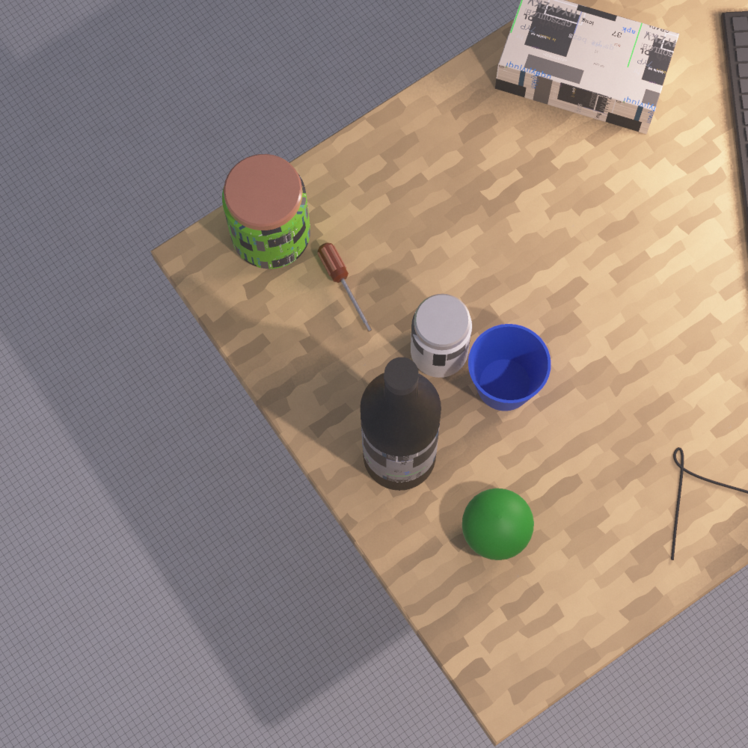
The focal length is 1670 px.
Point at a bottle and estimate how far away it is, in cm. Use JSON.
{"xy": [400, 425], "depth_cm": 152.7}
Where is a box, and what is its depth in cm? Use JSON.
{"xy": [586, 61], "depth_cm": 180.0}
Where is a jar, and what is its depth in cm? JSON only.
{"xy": [440, 335], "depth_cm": 166.5}
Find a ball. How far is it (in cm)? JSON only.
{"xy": [497, 523], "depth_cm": 164.7}
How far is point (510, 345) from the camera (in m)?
1.736
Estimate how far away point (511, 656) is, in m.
1.682
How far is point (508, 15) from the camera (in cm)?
260.6
